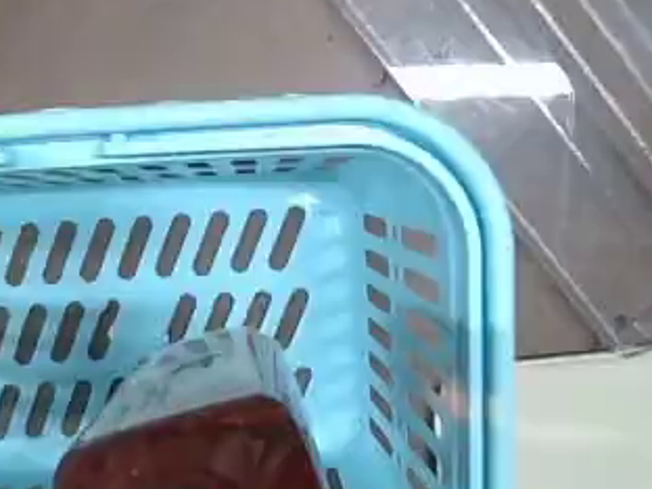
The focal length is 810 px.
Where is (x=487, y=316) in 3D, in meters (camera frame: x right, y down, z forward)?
(0.058, 0.027, 0.301)

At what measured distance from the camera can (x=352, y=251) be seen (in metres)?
0.46

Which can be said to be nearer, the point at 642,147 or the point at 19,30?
the point at 19,30

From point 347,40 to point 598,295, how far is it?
0.677 ft

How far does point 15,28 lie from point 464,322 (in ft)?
0.98

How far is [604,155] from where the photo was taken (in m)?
0.48

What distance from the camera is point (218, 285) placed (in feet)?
1.53

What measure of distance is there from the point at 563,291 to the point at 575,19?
151 mm

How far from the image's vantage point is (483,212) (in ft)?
0.97

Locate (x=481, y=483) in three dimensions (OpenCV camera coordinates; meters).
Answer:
(0.059, 0.092, 0.309)

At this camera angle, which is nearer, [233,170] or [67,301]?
[233,170]

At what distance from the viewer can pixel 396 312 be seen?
15.52 inches

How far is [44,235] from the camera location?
0.45 m

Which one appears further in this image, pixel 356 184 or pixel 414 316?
pixel 356 184

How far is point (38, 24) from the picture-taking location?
443 millimetres

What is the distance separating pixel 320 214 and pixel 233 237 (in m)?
0.05

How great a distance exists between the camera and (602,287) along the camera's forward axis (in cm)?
48.8

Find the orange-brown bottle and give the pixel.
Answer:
(191, 481)
